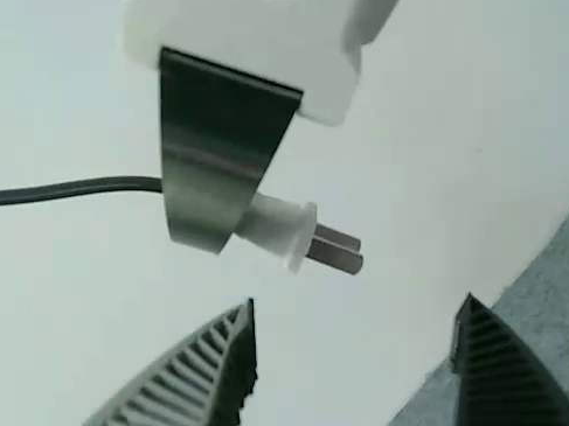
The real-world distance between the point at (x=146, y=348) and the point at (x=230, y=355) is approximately 45 cm.
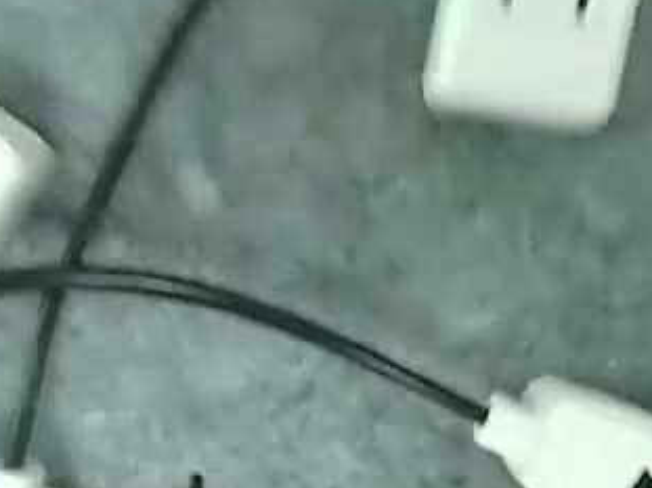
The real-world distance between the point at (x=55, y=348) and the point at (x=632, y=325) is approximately 11 cm.
